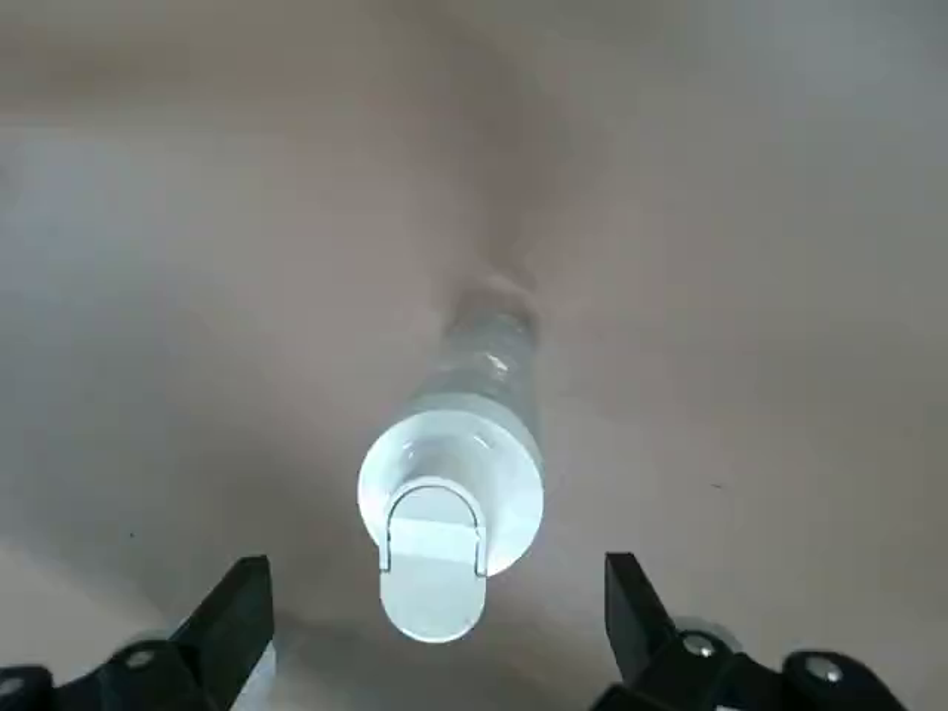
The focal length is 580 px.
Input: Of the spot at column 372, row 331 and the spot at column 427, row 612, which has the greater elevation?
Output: The spot at column 427, row 612.
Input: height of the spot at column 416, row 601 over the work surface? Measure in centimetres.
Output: About 25.8 centimetres.
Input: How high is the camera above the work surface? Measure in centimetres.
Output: About 39.1 centimetres.
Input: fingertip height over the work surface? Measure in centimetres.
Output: About 25.3 centimetres.
